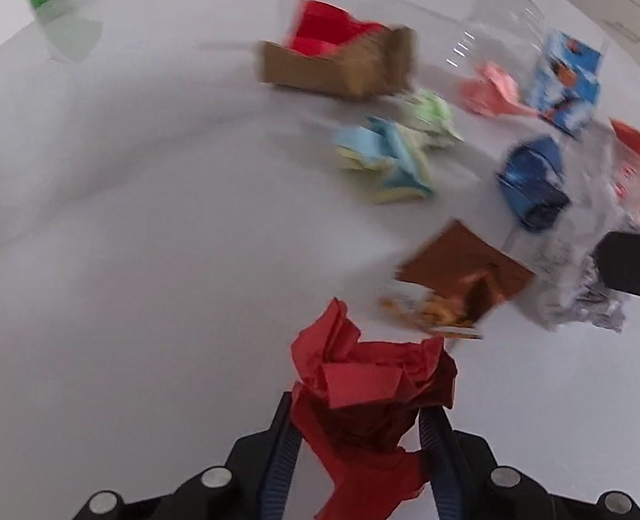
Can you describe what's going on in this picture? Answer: A black two-fingered gripper is at the bottom of the view with a piece of crumpled paper between its jaws. Beyond it, scraps of crumpled paper, shiny wrappers, clear plastic and a piece of brown cardboard are scattered over a pale surface.
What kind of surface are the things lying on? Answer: They are lying on a plain white surface.
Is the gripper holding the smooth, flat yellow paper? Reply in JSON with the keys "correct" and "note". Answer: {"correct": false, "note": "The paper between the gripper's jaws is red and crumpled, not smooth, flat and yellow."}
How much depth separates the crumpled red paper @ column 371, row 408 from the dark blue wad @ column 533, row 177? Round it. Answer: 9 centimetres
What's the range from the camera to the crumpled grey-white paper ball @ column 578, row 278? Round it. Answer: 14 centimetres
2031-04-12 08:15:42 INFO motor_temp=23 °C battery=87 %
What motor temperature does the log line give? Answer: 23 °C
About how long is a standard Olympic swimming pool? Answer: 50 metres
